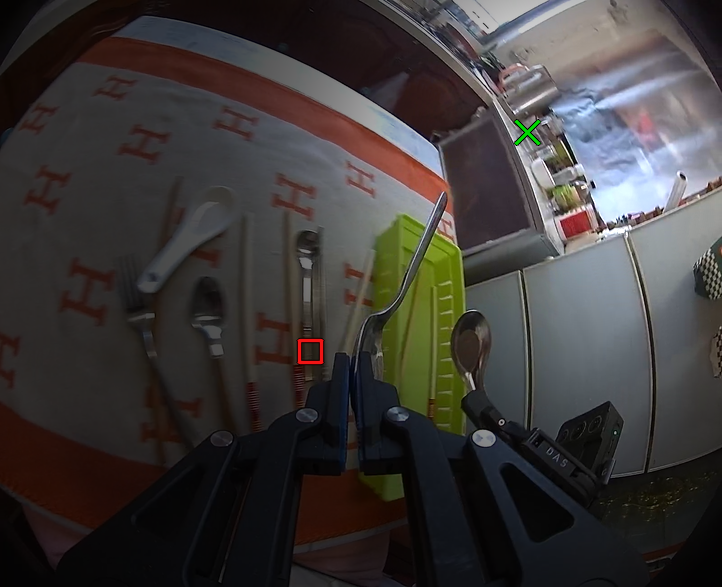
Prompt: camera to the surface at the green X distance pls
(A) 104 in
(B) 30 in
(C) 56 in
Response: (B) 30 in

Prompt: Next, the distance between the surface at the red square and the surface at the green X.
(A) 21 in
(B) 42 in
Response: (B) 42 in

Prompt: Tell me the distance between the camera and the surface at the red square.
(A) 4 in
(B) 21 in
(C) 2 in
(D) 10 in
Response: (D) 10 in

